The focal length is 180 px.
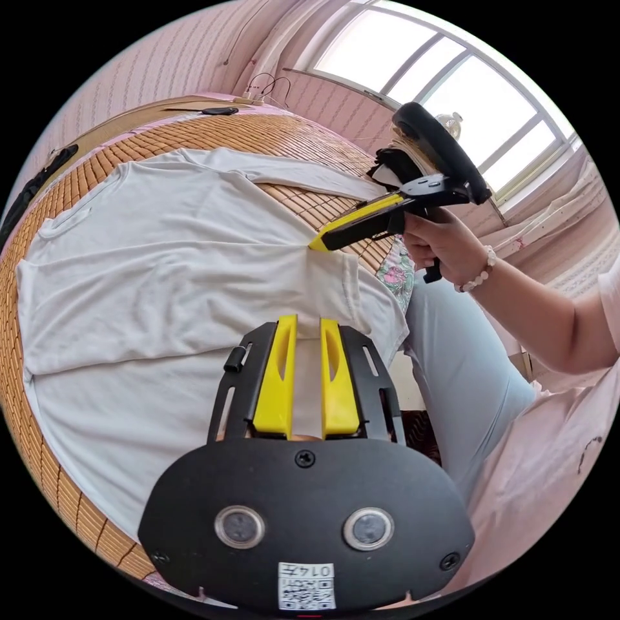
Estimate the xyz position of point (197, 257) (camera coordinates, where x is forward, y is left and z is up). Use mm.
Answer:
(157, 118, 59)

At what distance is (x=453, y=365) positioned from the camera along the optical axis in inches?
9.46

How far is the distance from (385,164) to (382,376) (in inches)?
26.09

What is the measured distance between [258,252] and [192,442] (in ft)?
0.634

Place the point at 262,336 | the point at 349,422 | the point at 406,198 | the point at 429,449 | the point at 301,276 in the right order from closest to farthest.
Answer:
the point at 349,422 → the point at 262,336 → the point at 406,198 → the point at 301,276 → the point at 429,449

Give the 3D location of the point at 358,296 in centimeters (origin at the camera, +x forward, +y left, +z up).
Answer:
(22.3, -5.6, 2.3)

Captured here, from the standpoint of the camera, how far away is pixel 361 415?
2.50 inches

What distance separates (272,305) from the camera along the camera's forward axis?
17.3 cm

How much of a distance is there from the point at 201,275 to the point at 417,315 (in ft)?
1.145

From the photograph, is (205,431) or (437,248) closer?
(205,431)

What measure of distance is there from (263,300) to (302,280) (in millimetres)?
53

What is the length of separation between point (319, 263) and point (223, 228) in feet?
0.405

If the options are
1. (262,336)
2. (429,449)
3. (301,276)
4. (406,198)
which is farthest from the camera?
(429,449)

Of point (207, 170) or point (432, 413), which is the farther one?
point (432, 413)

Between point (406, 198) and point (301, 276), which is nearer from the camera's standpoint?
point (406, 198)

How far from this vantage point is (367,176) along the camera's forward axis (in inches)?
18.84

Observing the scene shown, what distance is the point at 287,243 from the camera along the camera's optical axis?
0.707 ft

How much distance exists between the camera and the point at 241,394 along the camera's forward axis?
0.226ft

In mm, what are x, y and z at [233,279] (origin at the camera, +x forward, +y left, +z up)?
(166, 78, 35)

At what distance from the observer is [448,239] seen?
0.441 ft

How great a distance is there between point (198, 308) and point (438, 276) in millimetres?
259

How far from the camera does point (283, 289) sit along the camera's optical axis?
7.32 inches

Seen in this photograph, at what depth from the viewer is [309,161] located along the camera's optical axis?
0.370 m
